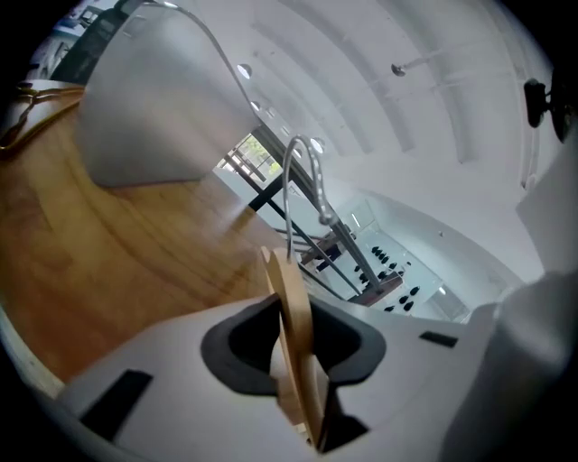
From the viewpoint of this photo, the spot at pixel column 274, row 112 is 15.6 feet away.
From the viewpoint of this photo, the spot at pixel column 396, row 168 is 7.7 feet away.
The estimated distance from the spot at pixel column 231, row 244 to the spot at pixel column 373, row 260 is 13.7 feet.
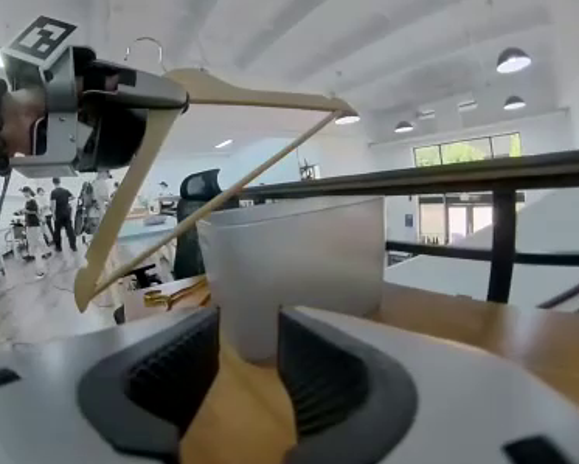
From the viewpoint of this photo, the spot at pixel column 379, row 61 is 13.4 feet away.
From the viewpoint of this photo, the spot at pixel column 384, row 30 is 10.1 feet away.
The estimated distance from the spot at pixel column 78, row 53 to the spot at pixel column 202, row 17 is 11.8 feet.
